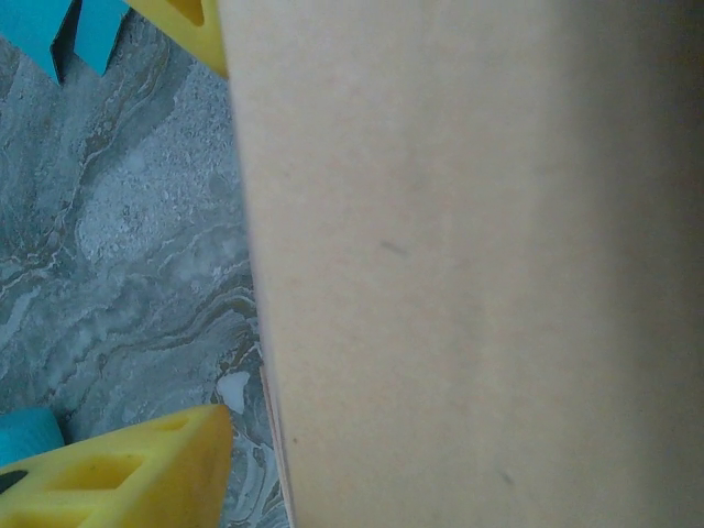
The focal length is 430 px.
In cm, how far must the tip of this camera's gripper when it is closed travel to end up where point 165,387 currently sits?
16.9

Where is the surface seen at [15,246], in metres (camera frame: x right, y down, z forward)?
(-0.212, -0.011, 0.264)

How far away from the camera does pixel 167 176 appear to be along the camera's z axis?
0.705ft

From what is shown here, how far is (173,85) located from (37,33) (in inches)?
3.42

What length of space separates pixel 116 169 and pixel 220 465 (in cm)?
19.6

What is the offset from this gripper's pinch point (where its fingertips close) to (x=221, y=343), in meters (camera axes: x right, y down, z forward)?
(-0.067, 0.003, 0.116)

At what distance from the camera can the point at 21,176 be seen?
0.258 metres

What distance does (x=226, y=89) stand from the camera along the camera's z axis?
199 mm

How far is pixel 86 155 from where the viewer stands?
236 mm

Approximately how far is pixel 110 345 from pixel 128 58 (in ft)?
0.504

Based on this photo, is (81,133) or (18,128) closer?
(81,133)

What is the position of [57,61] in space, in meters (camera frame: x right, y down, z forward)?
(-0.168, -0.114, 0.240)

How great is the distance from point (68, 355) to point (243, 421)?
0.126m

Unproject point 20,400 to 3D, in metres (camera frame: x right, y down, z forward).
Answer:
(-0.215, 0.087, 0.272)

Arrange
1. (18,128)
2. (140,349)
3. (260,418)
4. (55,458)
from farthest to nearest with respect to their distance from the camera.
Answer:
(18,128) → (140,349) → (260,418) → (55,458)

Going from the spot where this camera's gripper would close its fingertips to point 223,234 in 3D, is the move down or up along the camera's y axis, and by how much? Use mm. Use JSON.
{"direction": "up", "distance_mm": 49}

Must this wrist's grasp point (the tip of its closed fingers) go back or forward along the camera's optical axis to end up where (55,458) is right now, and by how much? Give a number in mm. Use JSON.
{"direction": "back", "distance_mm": 25}

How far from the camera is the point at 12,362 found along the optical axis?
10.74 inches

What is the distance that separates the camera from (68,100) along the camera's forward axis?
0.239 metres

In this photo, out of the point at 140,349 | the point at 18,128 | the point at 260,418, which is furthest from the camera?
the point at 18,128

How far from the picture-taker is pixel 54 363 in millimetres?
257

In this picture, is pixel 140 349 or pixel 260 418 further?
pixel 140 349

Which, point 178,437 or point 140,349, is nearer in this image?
point 178,437

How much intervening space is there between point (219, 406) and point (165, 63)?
19.0 centimetres

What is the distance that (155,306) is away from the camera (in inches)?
8.80

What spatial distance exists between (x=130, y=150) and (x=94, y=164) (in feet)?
0.093

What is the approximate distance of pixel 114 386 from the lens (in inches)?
9.40
